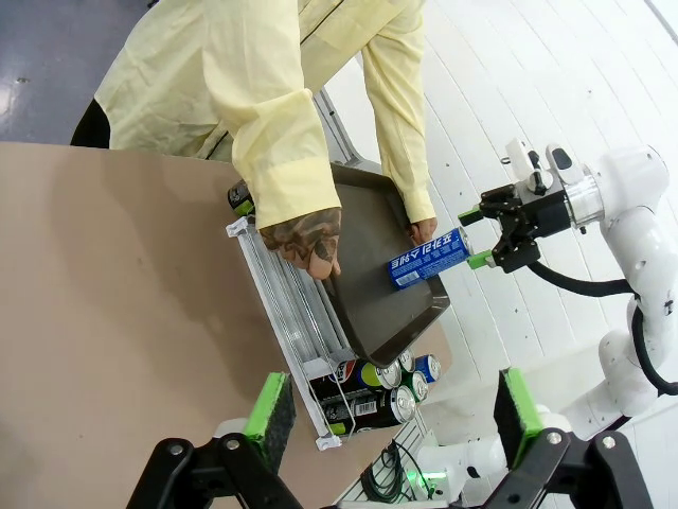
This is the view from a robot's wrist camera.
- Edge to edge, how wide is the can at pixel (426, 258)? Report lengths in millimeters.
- 51 millimeters wide.
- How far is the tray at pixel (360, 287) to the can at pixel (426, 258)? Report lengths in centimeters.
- Around 12.1 centimeters.
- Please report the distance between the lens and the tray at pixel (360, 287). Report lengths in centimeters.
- About 52.9 centimeters.
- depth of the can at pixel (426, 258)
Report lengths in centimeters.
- That's 57.5 centimeters.
